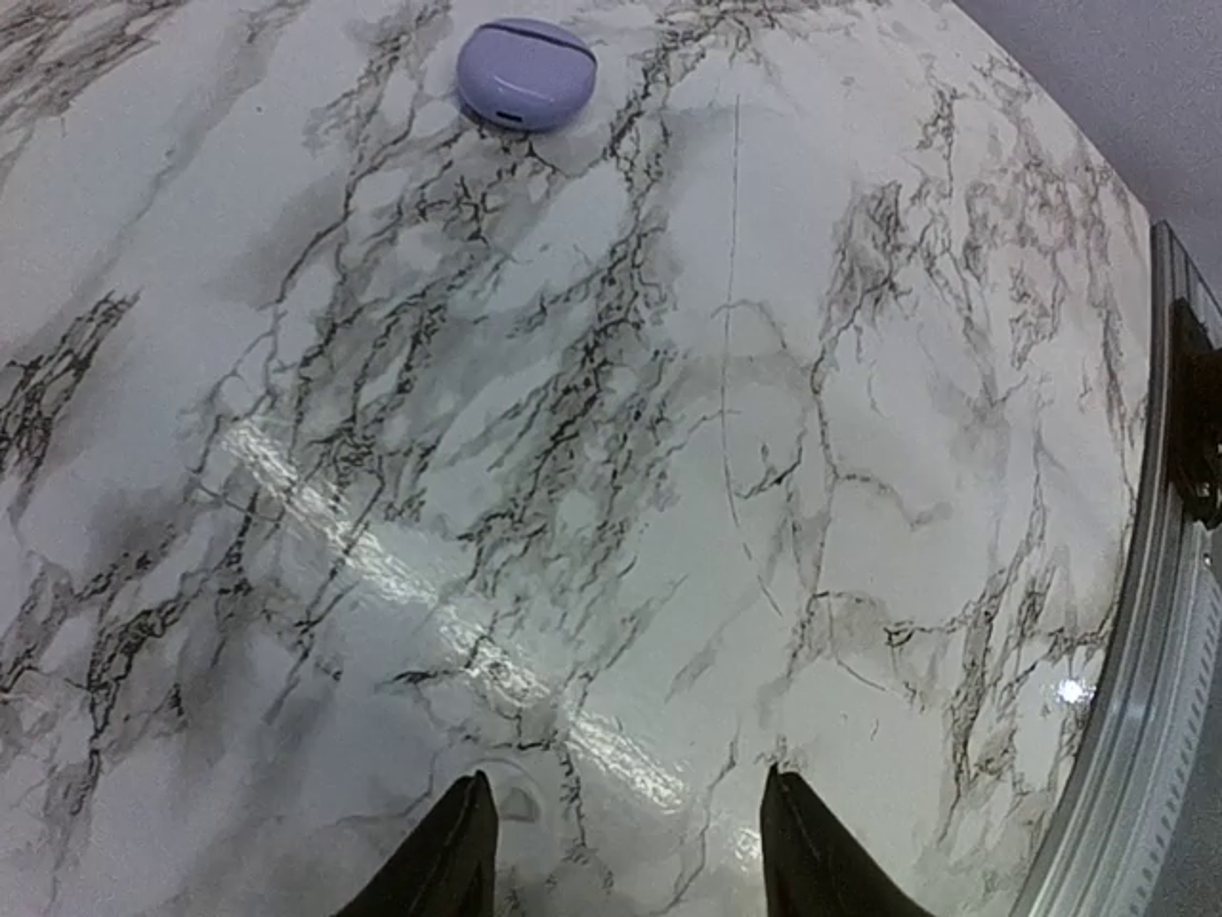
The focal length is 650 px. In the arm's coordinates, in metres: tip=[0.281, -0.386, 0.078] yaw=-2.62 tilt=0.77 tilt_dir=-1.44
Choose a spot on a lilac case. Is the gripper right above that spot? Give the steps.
Lilac case: at (527, 71)
Going straight down, the gripper lands at: (539, 747)
Offset right in the picture: about -0.014 m
Offset up in the picture: about 0.204 m
Picture right, in the arm's axes = (cos(yaw), sin(yaw)) = (cos(-2.62), sin(-2.62)) = (-0.867, -0.498)
Picture up, in the arm's axes = (-sin(yaw), cos(yaw)) = (0.498, -0.867)
Move = offset right * picture right + offset up * picture up = -0.014 * (-0.867, -0.498) + 0.204 * (0.498, -0.867) = (0.114, -0.170) m
Goal = tip + move = (0.281, -0.386) + (0.114, -0.170) = (0.395, -0.556) m
Length of the move = sqrt(0.114^2 + (-0.170)^2) = 0.205 m
Lined up (within 0.02 m)? 0.205 >= 0.02, so no
